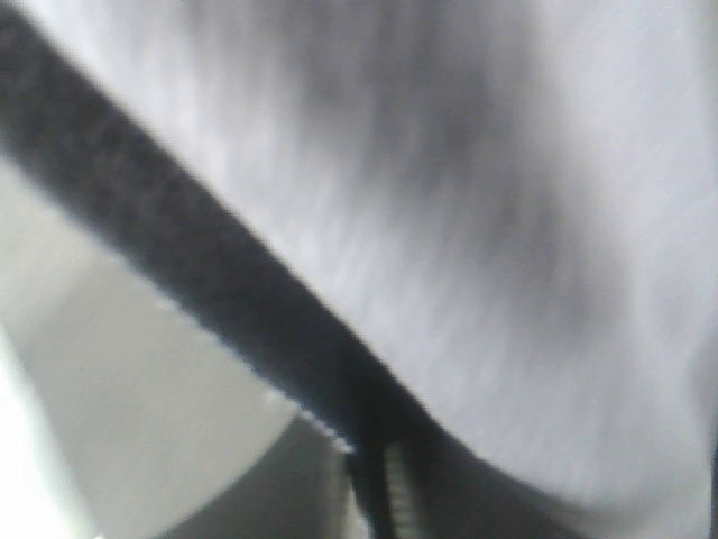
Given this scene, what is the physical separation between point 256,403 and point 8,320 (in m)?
0.311

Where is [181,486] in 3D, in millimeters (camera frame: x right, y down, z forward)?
(-105, 140, 334)

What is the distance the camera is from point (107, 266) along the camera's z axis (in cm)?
46.3

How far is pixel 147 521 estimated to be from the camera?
1.107 ft

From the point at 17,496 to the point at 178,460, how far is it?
0.158 m

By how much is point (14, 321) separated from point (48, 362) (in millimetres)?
81

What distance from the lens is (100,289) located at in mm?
455

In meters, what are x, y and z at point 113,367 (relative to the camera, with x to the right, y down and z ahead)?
(-0.177, 0.085, 0.408)

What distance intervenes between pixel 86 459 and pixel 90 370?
6.6 centimetres

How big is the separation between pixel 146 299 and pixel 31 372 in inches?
5.06

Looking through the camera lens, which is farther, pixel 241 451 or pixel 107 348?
pixel 107 348

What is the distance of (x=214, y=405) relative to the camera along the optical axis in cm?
34.5

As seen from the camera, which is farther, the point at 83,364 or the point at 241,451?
the point at 83,364

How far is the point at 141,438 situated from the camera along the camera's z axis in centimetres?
36.6

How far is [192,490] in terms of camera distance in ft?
1.079

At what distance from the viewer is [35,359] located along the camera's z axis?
0.463 m

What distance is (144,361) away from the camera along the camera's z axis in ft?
1.296

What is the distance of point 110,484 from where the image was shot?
1.198ft

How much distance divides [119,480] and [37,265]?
0.248 metres

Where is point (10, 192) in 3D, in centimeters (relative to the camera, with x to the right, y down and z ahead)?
(-37.0, -6.1, 60.3)
